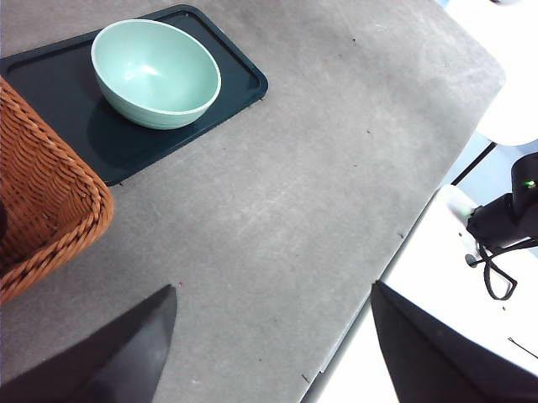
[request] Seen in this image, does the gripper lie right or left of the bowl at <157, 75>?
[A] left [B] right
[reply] [B] right
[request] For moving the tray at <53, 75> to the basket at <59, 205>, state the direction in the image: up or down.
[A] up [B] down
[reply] [B] down
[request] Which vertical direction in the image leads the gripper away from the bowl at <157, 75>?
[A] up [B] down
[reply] [B] down
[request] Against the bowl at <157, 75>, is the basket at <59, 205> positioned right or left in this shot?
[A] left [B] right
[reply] [A] left
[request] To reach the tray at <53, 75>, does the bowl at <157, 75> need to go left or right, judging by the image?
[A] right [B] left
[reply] [B] left
